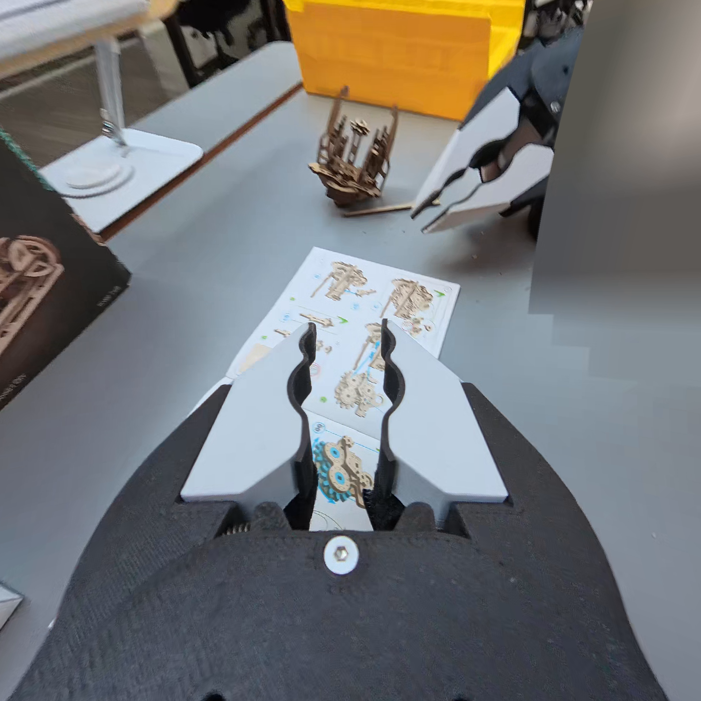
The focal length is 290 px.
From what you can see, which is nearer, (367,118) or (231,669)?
(231,669)

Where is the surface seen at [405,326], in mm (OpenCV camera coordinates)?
(45, -20, 239)

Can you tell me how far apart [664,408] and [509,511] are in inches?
8.90

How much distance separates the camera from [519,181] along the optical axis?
21.5 centimetres

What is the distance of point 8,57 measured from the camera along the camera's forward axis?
214 millimetres

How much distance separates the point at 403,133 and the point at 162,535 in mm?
496

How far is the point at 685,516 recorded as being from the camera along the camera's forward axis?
16.6cm

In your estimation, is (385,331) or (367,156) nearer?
(385,331)

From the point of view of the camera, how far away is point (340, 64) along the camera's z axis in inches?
16.68

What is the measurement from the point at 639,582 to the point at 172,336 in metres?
0.333

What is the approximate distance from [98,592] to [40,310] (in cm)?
25.3

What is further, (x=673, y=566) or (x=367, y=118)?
(x=367, y=118)

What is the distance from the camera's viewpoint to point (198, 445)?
75 mm

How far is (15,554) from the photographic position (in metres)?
0.164

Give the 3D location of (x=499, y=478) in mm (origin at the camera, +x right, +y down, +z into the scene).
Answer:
(34, 29, 66)

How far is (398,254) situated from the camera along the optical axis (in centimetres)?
28.2

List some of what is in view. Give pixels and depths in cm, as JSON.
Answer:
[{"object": "grey table", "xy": [190, 379], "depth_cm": 21.8}, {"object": "instruction booklet", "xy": [383, 303], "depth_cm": 25.1}, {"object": "loose stick", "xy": [379, 210], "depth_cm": 31.4}]

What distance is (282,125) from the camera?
425mm
